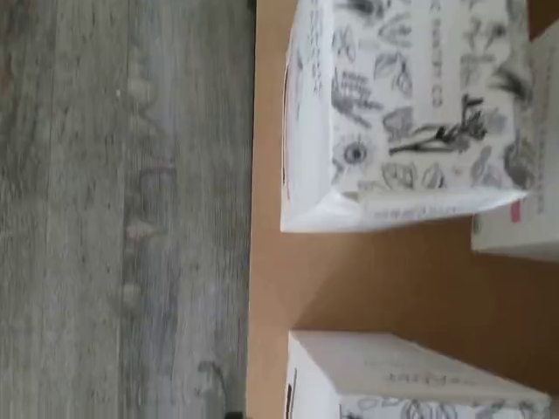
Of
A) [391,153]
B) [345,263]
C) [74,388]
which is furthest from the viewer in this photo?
[74,388]

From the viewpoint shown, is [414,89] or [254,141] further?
[254,141]

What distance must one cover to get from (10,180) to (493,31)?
0.35m

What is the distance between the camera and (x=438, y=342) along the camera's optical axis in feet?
1.11

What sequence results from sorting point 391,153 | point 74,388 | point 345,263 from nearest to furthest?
point 391,153 < point 345,263 < point 74,388

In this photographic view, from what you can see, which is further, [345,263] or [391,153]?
[345,263]

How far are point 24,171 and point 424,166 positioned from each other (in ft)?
1.10

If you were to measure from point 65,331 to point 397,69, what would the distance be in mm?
324

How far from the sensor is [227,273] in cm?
40.5

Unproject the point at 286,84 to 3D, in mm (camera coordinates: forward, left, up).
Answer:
(300, 0, 77)

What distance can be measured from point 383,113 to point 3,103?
342 mm

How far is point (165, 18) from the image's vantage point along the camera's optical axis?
41.8 cm

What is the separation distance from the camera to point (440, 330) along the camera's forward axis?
341mm

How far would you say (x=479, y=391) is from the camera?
163 millimetres

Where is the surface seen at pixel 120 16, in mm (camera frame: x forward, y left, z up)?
(414, 130, 158)

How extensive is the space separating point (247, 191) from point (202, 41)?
12.5 cm

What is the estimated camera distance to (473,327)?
34.2 centimetres

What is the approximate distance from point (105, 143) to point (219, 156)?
0.09 m

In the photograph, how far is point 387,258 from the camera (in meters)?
0.34

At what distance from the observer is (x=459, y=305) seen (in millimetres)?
343

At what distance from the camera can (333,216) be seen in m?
0.21

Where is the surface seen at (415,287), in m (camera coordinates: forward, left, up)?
(0.343, -0.083, -0.045)

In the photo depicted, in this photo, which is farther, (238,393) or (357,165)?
(238,393)
